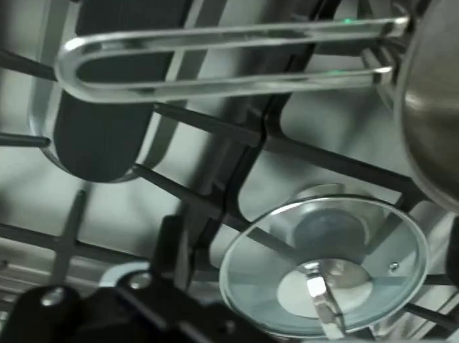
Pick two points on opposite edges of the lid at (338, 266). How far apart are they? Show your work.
Physical size ≈ 17.0 cm
Edges: (221, 266), (426, 266)
Size in pixels = 426 - 221 = 205 px
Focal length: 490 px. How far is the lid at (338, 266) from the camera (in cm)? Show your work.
Depth = focal length * physical size / size in pixels = 490 * 17.0 / 205 = 40.6 cm
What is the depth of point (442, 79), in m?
0.314
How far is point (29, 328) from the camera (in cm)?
9.8
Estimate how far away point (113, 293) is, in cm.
11.8
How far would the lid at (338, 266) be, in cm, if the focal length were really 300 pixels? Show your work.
Depth = focal length * physical size / size in pixels = 300 * 17.0 / 205 = 24.9 cm
